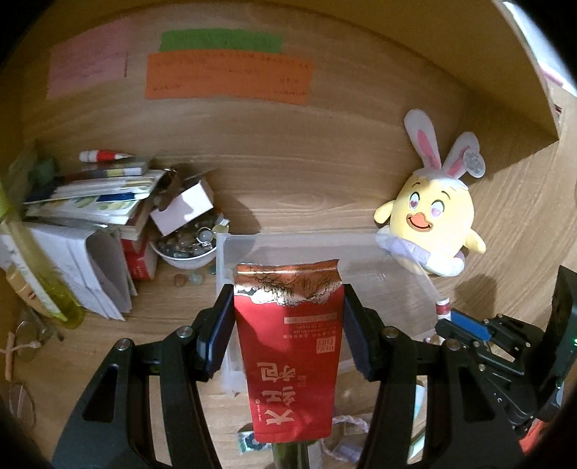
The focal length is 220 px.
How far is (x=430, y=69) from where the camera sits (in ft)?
0.768

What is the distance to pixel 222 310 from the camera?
9.1 cm

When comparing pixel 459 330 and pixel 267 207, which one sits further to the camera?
pixel 267 207

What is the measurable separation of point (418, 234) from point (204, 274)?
0.325 meters

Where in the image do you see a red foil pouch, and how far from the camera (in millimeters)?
(289, 346), 104 millimeters

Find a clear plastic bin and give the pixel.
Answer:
(361,249)

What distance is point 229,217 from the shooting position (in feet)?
1.133

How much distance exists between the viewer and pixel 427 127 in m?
0.278

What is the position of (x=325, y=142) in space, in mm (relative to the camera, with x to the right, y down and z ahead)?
(55, -133, 303)

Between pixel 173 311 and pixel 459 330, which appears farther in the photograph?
pixel 173 311

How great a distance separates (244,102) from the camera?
9.41 inches

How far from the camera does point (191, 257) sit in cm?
24.3

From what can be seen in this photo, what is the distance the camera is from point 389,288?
310 millimetres

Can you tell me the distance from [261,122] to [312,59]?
0.111 m

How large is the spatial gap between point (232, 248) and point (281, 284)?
0.156 m

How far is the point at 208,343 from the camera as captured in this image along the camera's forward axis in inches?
2.77

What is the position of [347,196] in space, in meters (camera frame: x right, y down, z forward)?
(0.105, -0.065, 0.379)

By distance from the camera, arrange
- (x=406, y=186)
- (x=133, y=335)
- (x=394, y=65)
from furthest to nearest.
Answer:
(x=406, y=186)
(x=394, y=65)
(x=133, y=335)
